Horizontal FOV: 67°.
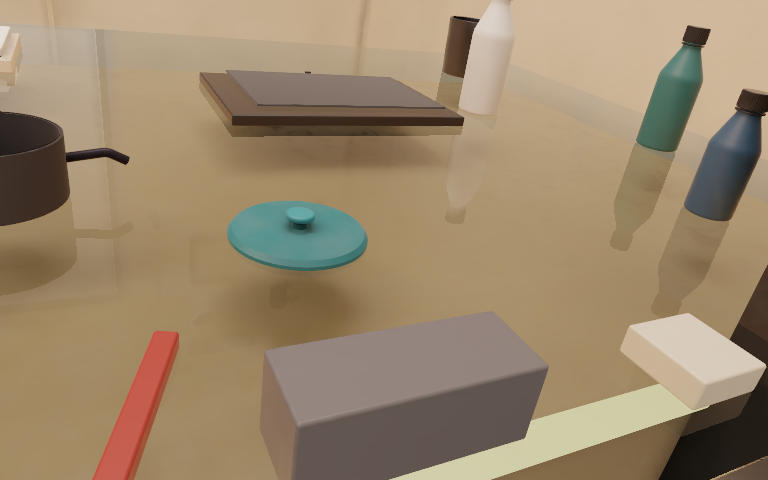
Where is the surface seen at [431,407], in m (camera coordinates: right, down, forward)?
(0.021, 0.075, 0.257)

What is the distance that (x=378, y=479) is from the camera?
0.869ft

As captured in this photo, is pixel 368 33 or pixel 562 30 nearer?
pixel 562 30

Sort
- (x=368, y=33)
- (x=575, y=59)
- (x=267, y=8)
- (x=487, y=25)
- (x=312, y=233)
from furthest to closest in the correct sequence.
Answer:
(x=368, y=33) → (x=267, y=8) → (x=575, y=59) → (x=487, y=25) → (x=312, y=233)

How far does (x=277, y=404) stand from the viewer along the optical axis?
0.249 meters

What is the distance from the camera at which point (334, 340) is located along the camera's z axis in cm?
27.7

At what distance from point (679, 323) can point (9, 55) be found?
2.842 ft

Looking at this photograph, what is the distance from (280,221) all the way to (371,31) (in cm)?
202.9

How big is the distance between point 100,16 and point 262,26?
0.562 meters

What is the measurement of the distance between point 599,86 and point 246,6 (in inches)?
55.51

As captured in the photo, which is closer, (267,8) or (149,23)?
(149,23)

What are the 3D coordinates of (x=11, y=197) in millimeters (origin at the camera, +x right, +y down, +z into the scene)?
(-267, -30, 413)

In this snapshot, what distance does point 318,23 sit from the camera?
2306 millimetres

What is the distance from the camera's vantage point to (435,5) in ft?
6.230

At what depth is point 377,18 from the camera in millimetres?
2272

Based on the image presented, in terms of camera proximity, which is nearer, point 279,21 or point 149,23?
point 149,23

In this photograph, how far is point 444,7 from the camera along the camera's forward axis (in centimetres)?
185.4

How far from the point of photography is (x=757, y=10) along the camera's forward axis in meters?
1.004

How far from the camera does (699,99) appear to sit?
1.112m

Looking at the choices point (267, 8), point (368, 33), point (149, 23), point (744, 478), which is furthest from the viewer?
point (368, 33)

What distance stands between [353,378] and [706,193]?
1.779ft

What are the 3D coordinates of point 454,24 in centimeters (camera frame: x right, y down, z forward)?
(14.2, -43.5, 116.6)

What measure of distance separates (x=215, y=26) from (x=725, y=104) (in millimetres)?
1744
